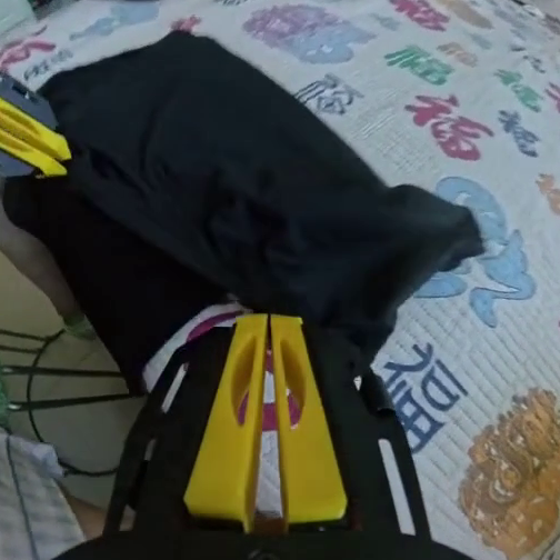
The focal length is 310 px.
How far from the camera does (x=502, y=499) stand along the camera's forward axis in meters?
0.200

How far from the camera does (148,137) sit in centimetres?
27.9

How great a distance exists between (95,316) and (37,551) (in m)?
0.227

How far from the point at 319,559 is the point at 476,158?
0.405 metres

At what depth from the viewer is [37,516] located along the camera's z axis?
5.64 inches

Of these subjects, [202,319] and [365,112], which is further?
[365,112]

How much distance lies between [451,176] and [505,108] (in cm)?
21.6

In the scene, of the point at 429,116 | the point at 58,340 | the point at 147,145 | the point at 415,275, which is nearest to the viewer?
the point at 415,275

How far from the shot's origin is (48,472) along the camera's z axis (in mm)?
197

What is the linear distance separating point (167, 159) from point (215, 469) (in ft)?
0.907

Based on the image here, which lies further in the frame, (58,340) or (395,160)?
(58,340)

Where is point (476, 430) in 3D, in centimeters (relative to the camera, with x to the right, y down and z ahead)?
(17.6, 12.7, 22.2)

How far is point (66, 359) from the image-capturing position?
2.228ft

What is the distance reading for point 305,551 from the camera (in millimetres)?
40

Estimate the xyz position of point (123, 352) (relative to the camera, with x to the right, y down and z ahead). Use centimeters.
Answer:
(-14.9, 6.6, 26.8)

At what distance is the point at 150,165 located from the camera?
0.875 ft

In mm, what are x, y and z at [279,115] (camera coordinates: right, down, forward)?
(0, -171, 301)

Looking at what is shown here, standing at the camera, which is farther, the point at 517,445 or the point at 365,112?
the point at 365,112

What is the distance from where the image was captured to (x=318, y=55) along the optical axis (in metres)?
0.362

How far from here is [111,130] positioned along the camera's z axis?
11.16 inches

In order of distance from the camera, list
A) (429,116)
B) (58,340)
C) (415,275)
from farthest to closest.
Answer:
(58,340), (429,116), (415,275)

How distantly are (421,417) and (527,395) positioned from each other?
0.404 feet

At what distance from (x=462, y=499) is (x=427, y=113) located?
414 mm
